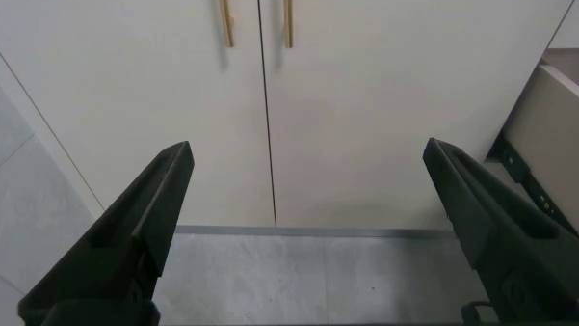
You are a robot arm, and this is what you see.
how far apart the cabinet doors at (x=268, y=83) and the spot at pixel (x=360, y=292)
Give it in inches. (Use skip if it's out of view.)

22 in

